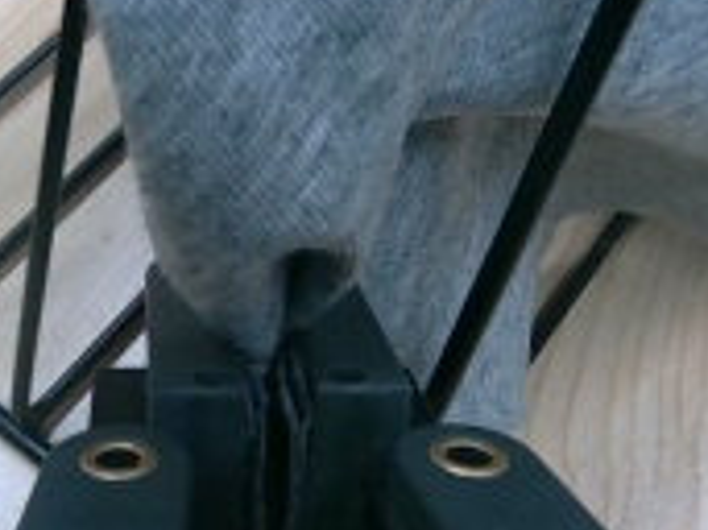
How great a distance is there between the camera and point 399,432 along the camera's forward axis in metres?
0.086

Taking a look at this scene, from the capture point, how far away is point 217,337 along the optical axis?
9.5cm

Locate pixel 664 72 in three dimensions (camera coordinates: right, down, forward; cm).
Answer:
(3.7, -2.3, 12.0)

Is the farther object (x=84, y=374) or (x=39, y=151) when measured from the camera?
(x=39, y=151)

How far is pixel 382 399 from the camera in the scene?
8.5 centimetres

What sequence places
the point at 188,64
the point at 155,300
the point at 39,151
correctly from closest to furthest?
the point at 188,64
the point at 155,300
the point at 39,151

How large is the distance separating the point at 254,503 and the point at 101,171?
121mm

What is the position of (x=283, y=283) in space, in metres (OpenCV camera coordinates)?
(-0.008, 0.002, 0.095)

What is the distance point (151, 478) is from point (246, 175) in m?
0.029

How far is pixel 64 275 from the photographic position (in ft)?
0.575

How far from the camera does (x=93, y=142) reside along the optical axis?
0.198 m

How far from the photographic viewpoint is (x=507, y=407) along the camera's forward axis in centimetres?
16.0

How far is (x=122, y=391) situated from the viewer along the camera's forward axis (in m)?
0.094

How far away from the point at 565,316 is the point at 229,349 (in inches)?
3.83

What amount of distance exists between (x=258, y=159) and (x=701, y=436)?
113mm

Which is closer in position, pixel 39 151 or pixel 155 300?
pixel 155 300

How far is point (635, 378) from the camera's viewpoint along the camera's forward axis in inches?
6.69
